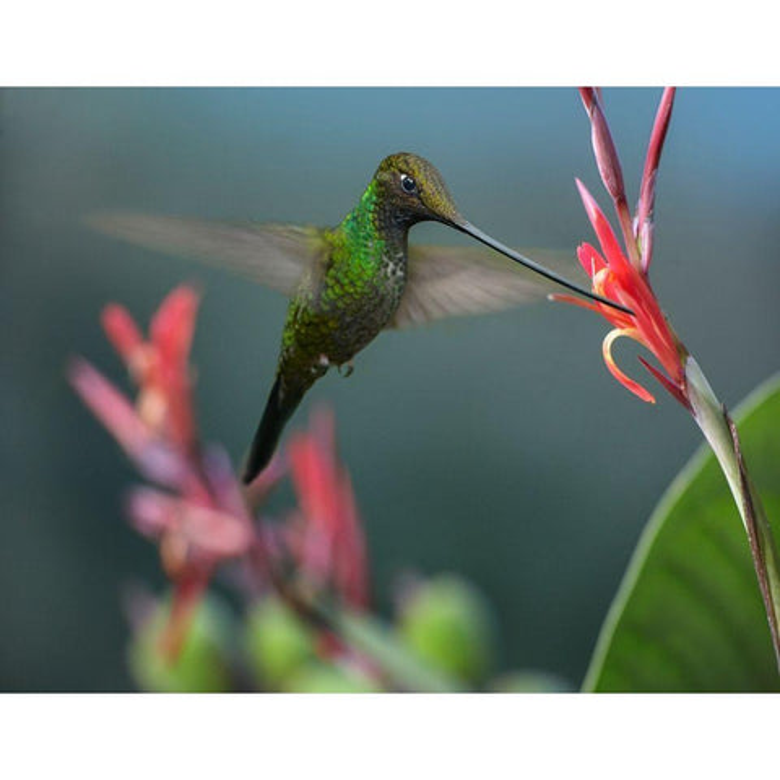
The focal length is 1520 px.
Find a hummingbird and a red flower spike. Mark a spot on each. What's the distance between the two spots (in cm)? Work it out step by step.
Hummingbird: at (346, 275), depth ≈ 57.3 cm
Red flower spike: at (171, 454), depth ≈ 66.4 cm
Offset in the image plane ≈ 10.6 cm
Depth offset = 66.4 − 57.3 = 9.1 cm
Distance = √(offset in the image plane² + depth offset²) = √(10.6² + 9.1²) = 14.0 cm
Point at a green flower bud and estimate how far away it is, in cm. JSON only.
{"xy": [450, 628], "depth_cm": 65.4}
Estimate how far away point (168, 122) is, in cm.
67.7
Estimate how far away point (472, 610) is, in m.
0.68
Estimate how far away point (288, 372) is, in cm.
61.9
